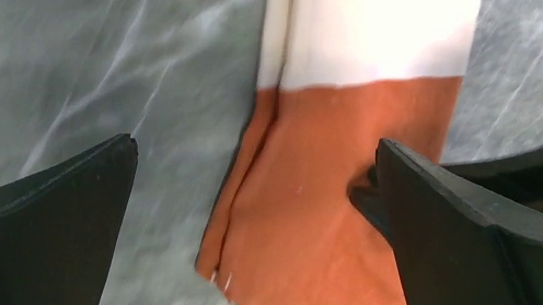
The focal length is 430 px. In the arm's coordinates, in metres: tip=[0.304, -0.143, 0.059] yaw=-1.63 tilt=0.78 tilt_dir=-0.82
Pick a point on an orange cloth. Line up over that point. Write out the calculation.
Orange cloth: at (369, 21)
Going straight down, the gripper lands at: (196, 104)
Error right in the image ~ 0.098 m
Error up in the image ~ 0.028 m
Image right, in the arm's axes = (cos(yaw), sin(yaw)) = (cos(-1.63), sin(-1.63)) = (-0.059, -0.998)
Image up, in the arm's axes = (-sin(yaw), cos(yaw)) = (0.998, -0.059)
Move = error right * image right + error up * image up = 0.098 * (-0.059, -0.998) + 0.028 * (0.998, -0.059) = (0.022, -0.099) m
Target = tip + move = (0.304, -0.143) + (0.022, -0.099) = (0.326, -0.242) m
Length of the move = sqrt(0.022**2 + (-0.099)**2) = 0.101 m
Lined up to begin with (within 0.02 m)? 0.101 >= 0.02, so no
